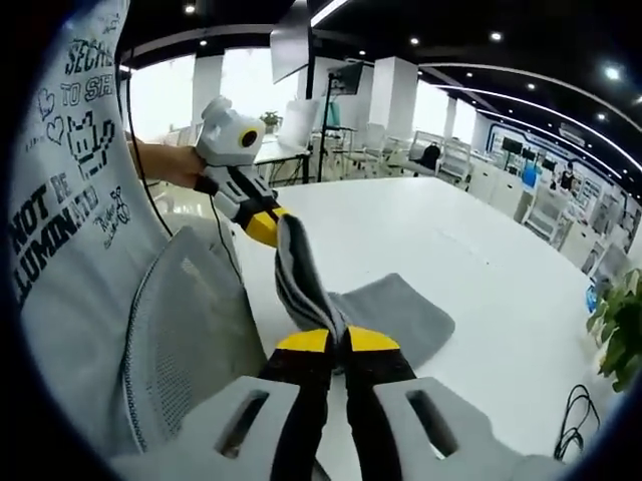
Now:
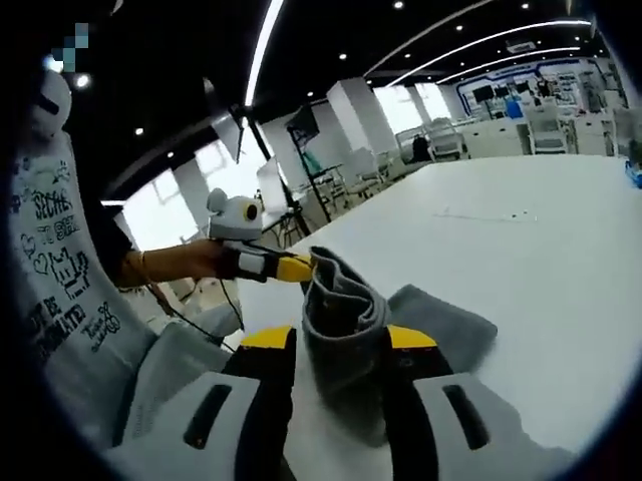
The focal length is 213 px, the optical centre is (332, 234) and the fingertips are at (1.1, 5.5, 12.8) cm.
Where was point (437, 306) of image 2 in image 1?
[414, 295]
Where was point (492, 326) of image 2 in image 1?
[452, 321]
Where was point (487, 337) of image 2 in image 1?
[447, 329]
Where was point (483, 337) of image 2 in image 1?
[444, 328]
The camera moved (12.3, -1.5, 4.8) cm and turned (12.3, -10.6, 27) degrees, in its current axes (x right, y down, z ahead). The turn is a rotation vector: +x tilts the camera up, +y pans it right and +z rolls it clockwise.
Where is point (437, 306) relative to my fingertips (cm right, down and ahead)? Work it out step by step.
Same point in image 1: (414, 295)
Lens distortion: significant, but it mostly cancels in the depth
Corrected for the turn = (414, 295) rotated by (-12.3, 10.6, -27) degrees = (505, 292)
Disparity in x = 505 − 437 = 68 px
Pixels from centre = 505 − 332 = 173 px
Depth = (focal length × move right − pixels from centre × move ahead) / disparity = (213 × 12.3 − 173 × 4.8) / 68 = (2619.9 − 830.4) / 68 = 1789.5 / 68 = 26.3 cm
Right of the camera ≈ 14.9 cm
Down from the camera ≈ 10.2 cm
Offset = (right, down, depth) − fingertips = (14.9, 10.2, 26.3) − (1.1, 5.5, 12.8) = (13.8, 4.7, 13.5) cm
Between the fingers? no
